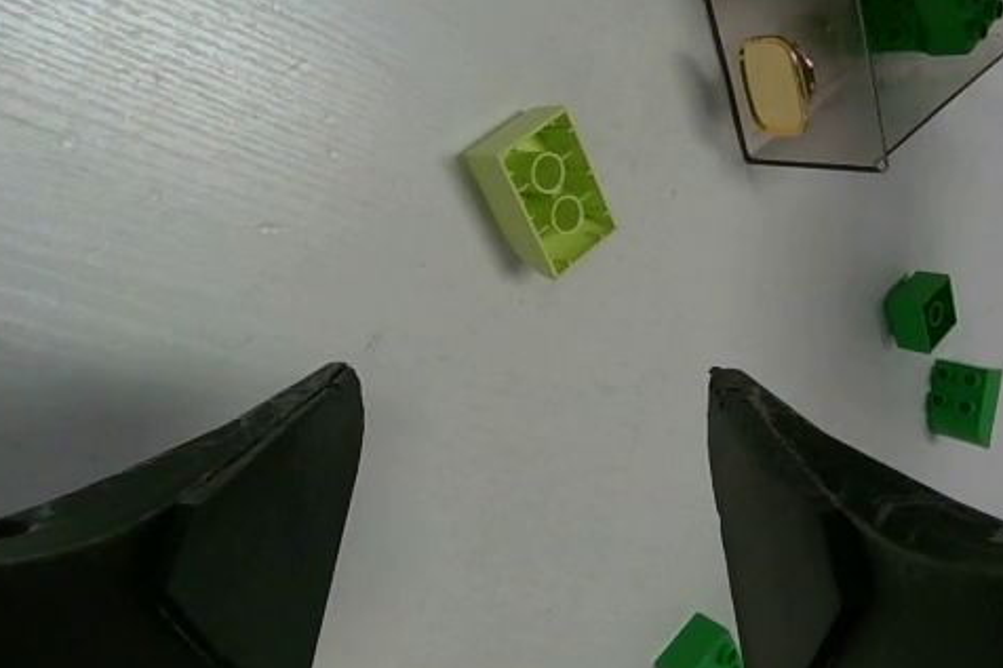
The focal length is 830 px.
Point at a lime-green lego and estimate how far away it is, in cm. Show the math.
Pixel: (532, 167)
Endpoints: (508, 120), (580, 258)
Size in pixels = √((580 - 508)² + (258 - 120)²) = 156 px
Physical size ≈ 5.2 cm
Distance from the camera = focal length · physical size / size in pixels = 830 · 5.2 / 156 = 27.7 cm
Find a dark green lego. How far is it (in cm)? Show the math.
Pixel: (964, 390)
Endpoints: (955, 437), (969, 367)
Size in pixels = √((969 - 955)² + (437 - 367)²) = 71 px
Physical size ≈ 4.3 cm
Distance from the camera = focal length · physical size / size in pixels = 830 · 4.3 / 71 = 50.3 cm
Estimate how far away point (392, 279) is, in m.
0.262
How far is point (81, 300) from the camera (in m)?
0.208
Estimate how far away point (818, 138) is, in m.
0.322
